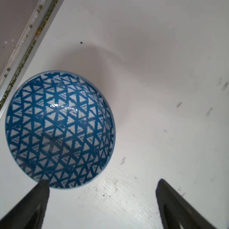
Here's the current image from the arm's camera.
**Along the tool's pointing axis, how far past the tip is the aluminium wall rail seen at <2, 94>, in inches? Digits only.**
6.8

**Do I correct left or right to get aligned with the aluminium wall rail seen at <2, 94>?**
left

